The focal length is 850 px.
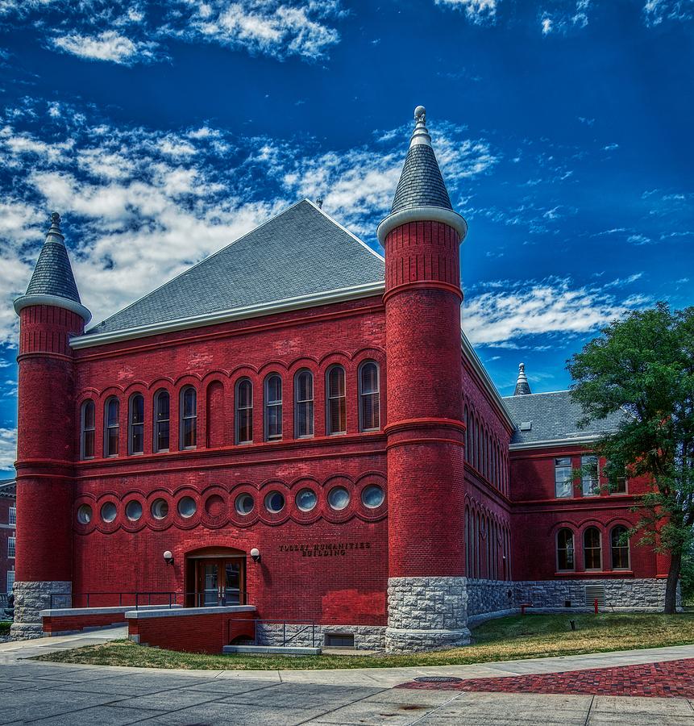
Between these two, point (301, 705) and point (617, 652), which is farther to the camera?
point (617, 652)

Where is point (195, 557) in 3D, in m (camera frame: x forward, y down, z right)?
(30.61, 7.02, -5.46)

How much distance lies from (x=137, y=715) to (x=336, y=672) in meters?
5.94

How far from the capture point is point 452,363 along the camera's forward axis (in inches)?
1062

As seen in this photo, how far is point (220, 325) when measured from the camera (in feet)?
104

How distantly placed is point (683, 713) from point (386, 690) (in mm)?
5017

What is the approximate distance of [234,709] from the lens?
42.9ft

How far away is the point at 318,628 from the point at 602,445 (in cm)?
1581

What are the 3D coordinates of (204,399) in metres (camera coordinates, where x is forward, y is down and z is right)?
(31.50, 1.36, -5.29)

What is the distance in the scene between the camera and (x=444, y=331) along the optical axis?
26969mm

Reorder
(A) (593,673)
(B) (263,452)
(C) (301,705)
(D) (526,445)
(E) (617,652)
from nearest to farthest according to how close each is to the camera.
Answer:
(C) (301,705) → (A) (593,673) → (E) (617,652) → (B) (263,452) → (D) (526,445)

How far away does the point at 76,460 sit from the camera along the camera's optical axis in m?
33.8

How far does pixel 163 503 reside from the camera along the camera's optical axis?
3172cm

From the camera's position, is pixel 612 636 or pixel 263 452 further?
pixel 263 452

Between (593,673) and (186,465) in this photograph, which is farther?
(186,465)

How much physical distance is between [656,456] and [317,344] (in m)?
16.0

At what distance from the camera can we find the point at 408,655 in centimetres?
2297

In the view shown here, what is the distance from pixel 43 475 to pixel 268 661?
16437 mm

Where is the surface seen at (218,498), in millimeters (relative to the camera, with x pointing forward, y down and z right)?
(30516, 4851, -4634)

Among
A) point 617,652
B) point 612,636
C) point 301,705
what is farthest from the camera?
point 612,636

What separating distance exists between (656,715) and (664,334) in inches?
958

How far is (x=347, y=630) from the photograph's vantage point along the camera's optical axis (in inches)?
1064

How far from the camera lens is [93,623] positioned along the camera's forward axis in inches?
1073
